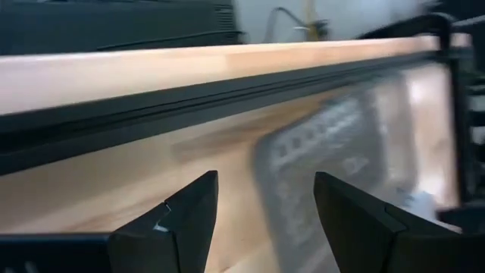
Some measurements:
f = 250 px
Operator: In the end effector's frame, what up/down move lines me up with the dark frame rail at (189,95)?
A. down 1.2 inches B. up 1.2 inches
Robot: B. up 1.2 inches
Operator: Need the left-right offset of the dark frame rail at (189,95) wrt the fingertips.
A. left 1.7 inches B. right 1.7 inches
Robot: A. left 1.7 inches
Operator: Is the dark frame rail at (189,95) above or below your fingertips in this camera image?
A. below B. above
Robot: B. above
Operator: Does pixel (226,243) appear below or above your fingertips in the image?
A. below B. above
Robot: A. below
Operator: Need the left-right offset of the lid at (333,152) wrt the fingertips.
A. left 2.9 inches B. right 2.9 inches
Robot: B. right 2.9 inches
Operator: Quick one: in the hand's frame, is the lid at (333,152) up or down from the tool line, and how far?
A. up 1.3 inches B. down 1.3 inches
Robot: B. down 1.3 inches
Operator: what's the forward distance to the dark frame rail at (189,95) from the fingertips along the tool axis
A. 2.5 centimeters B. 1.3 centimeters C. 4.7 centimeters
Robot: C. 4.7 centimeters
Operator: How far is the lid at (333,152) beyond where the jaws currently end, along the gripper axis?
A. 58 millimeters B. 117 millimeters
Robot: B. 117 millimeters
